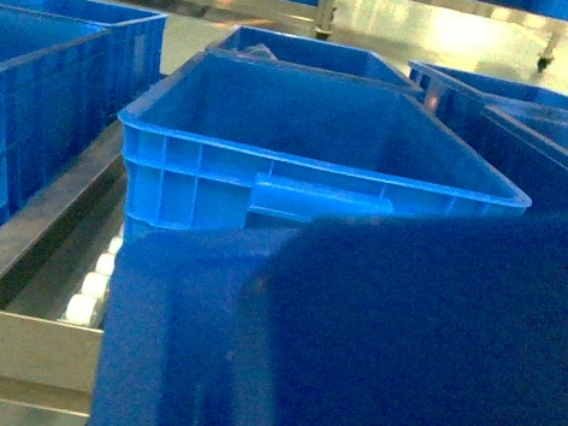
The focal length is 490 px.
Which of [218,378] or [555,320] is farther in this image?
[218,378]

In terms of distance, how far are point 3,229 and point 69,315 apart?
0.116 m

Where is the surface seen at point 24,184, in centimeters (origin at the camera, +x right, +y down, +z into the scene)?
(-27.7, -3.0, 50.8)

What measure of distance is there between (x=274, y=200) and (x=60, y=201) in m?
0.279

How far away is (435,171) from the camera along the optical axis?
0.550 metres

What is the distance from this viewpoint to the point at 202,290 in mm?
119

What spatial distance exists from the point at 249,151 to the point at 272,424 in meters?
0.308

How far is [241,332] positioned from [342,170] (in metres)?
0.307

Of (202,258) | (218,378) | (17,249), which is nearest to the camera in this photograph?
(218,378)

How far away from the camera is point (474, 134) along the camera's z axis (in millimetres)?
797

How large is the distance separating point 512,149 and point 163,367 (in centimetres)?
67.4

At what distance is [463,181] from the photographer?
1.566 feet

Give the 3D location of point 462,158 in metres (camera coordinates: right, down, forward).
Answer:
(0.177, -0.054, 0.494)

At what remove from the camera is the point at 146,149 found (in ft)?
1.173

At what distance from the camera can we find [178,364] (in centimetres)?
10.2

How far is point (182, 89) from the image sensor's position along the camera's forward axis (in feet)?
1.762

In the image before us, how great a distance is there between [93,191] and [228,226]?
0.862 feet

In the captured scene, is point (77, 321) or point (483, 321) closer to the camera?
point (483, 321)

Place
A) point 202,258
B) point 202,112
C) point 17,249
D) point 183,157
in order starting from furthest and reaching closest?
point 202,112
point 17,249
point 183,157
point 202,258

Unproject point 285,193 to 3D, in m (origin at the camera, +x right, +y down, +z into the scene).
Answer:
(0.001, -0.014, 0.354)

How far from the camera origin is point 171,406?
9.3 centimetres

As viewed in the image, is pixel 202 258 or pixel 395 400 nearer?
pixel 395 400

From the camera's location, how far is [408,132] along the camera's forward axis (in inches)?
26.31
